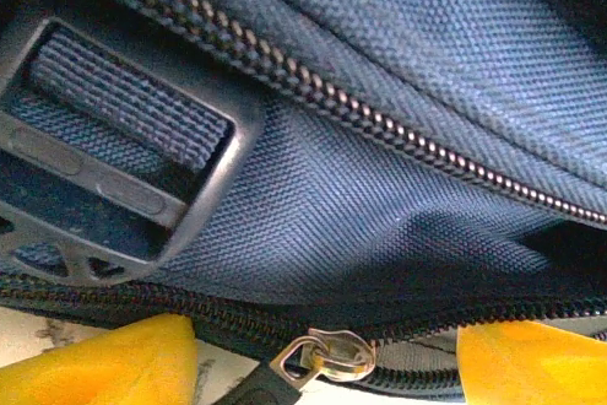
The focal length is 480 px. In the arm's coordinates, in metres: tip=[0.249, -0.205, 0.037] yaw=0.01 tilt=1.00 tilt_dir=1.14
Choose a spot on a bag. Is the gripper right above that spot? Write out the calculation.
Bag: pixel (264, 101)
Going straight down, the gripper lands at: (328, 332)
Offset right in the picture ≈ -0.031 m
Offset up in the picture ≈ 0.028 m
Picture right, in the arm's axes = (cos(yaw), sin(yaw)) = (cos(0.01), sin(0.01)) = (1.000, 0.010)
Picture up, in the arm's axes = (-sin(yaw), cos(yaw)) = (-0.010, 1.000)
Move = offset right · picture right + offset up · picture up = -0.031 · (1.000, 0.010) + 0.028 · (-0.010, 1.000) = (-0.031, 0.028) m
Target = tip + move = (0.249, -0.205) + (-0.031, 0.028) = (0.218, -0.177) m
Distance to move = √((-0.031)² + 0.028²) = 0.042 m
Lined up (within 0.02 m)? 0.042 ≥ 0.02, so no
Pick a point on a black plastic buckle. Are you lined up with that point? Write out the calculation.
Black plastic buckle: pixel (96, 225)
Going straight down, the gripper lands at: (328, 332)
Offset right in the picture ≈ -0.047 m
Offset up in the picture ≈ 0.012 m
Picture right, in the arm's axes = (cos(yaw), sin(yaw)) = (cos(0.01), sin(0.01)) = (1.000, 0.010)
Picture up, in the arm's axes = (-sin(yaw), cos(yaw)) = (-0.010, 1.000)
Move = offset right · picture right + offset up · picture up = -0.047 · (1.000, 0.010) + 0.012 · (-0.010, 1.000) = (-0.047, 0.012) m
Target = tip + move = (0.249, -0.205) + (-0.047, 0.012) = (0.202, -0.193) m
Distance to move = √((-0.047)² + 0.012²) = 0.049 m
Lined up (within 0.02 m)? 0.049 ≥ 0.02, so no
